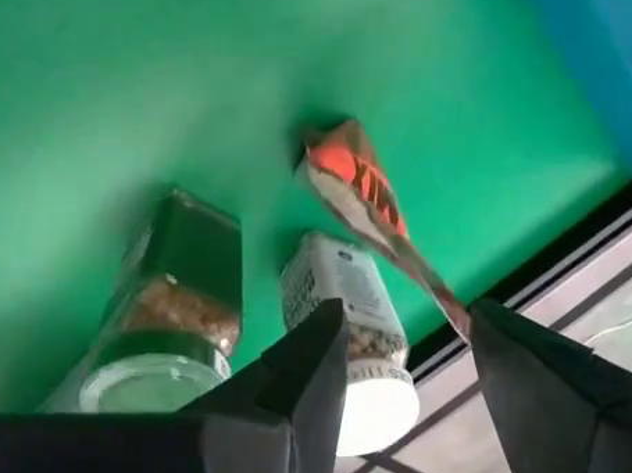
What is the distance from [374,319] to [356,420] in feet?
0.139

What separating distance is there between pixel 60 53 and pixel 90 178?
0.176ft

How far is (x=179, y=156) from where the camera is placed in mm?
218

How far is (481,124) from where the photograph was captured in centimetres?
22.7

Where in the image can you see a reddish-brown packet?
(366, 219)

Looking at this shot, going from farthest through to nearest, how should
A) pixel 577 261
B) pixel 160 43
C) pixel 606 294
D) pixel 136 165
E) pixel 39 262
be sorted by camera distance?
pixel 606 294 → pixel 577 261 → pixel 39 262 → pixel 136 165 → pixel 160 43

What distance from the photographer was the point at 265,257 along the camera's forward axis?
0.254 meters

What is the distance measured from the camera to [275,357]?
0.250 ft

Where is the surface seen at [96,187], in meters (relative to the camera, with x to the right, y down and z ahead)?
(-0.100, -0.022, 0.222)

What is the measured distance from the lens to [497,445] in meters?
1.966

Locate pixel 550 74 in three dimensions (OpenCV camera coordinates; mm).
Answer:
(119, -83, 216)

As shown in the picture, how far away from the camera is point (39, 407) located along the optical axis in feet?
0.941

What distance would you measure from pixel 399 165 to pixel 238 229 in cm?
8.9

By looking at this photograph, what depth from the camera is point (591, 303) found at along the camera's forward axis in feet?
5.226

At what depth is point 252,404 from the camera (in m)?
0.061

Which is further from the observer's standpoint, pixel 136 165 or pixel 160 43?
pixel 136 165

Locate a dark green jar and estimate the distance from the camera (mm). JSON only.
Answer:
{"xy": [171, 323], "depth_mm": 153}

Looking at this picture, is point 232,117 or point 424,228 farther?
point 424,228

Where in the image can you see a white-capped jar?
[354, 337]

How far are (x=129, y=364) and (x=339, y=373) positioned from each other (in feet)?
0.252
